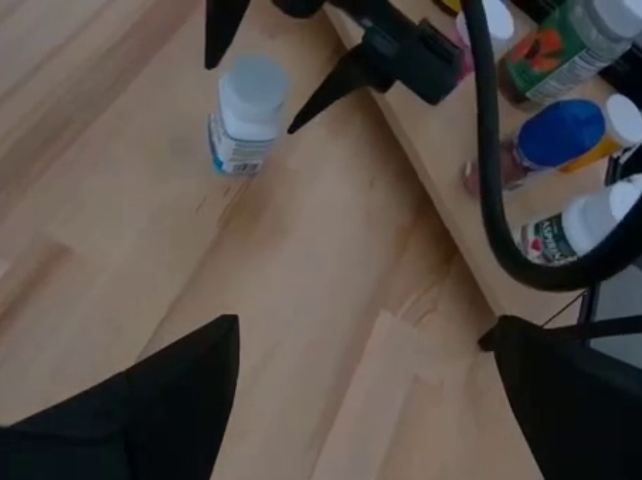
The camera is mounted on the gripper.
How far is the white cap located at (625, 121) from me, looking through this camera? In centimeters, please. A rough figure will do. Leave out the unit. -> 37
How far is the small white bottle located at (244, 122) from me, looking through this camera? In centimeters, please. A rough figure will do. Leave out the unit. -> 29
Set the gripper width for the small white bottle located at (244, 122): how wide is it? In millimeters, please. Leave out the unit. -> 42
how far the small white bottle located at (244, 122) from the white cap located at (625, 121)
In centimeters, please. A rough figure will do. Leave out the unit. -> 31
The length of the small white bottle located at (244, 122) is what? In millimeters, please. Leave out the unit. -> 86
